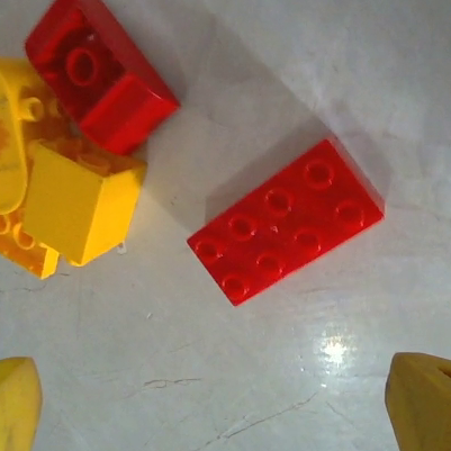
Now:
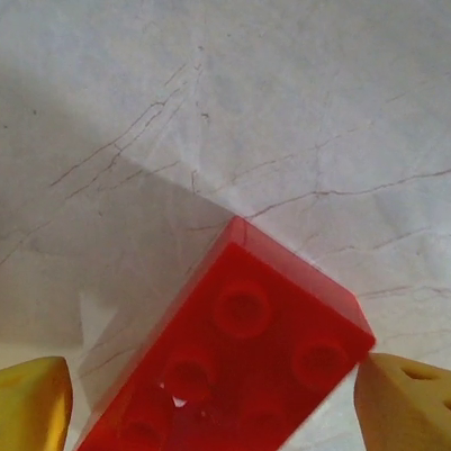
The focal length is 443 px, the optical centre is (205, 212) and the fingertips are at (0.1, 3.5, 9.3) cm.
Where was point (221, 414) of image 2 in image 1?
[286, 228]
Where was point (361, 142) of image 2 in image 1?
[422, 111]
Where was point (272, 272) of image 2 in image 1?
[342, 162]
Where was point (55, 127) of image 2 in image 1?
[247, 50]
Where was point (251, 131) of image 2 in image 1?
[358, 85]
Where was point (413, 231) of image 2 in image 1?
[434, 175]
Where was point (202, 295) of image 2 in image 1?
[300, 162]
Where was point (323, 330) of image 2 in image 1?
[357, 200]
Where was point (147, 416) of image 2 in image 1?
[248, 217]
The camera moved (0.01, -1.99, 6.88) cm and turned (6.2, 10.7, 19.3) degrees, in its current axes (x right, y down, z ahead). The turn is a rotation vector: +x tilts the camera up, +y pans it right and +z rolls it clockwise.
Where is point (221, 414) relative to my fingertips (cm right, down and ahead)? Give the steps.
Same point in image 1: (286, 228)
Lens distortion: small
Corrected for the turn = (286, 228) rotated by (-6.2, -10.7, -19.3) degrees = (213, 261)
Parallax in y = 261 - 414 = -153 px
Pixels from centre = 261 - 212 = 49 px
Depth = (focal length × move down - pixels from centre × move ahead) / parallax = (443 × (-1.99) - 49 × 6.88) / (-153) = (-881.57 - 337.12) / (-153) = -1218.69 / (-153) = 8.0 cm
Right of the camera = (x - centre x) × depth / focal length = (221 - 205) × 8.0 / 443 = 0.3 cm
Down from the camera = (y - centre y) × depth / focal length = (414 - 212) × 8.0 / 443 = 3.6 cm
From the fingertips = (right, down, depth) - fingertips = (0.3, 3.6, 8.0) - (0.1, 3.5, 9.3) = (0.2, 0.1, -1.3) cm
Between the fingers? yes
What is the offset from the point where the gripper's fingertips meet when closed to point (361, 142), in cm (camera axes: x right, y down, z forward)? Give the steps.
Same point in image 1: (422, 111)
Lens distortion: small
Corrected for the turn = (422, 111) rotated by (-6.2, -10.7, -19.3) degrees = (291, 117)
Parallax in x = 291 - 361 = -70 px
Pixels from centre = 291 - 205 = 86 px
Depth = (focal length × move right - pixels from centre × move ahead) / parallax = (443 × 0.01 - 86 × 6.88) / (-70) = (4.43 - 591.68) / (-70) = -587.25 / (-70) = 8.4 cm
Right of the camera = (x - centre x) × depth / focal length = (361 - 205) × 8.4 / 443 = 3.0 cm
Down from the camera = (y - centre y) × depth / focal length = (142 - 212) × 8.4 / 443 = -1.3 cm
From the fingertips = (right, down, depth) - fingertips = (3.0, -1.3, 8.4) - (0.1, 3.5, 9.3) = (2.9, -4.8, -0.9) cm
Between the fingers? no
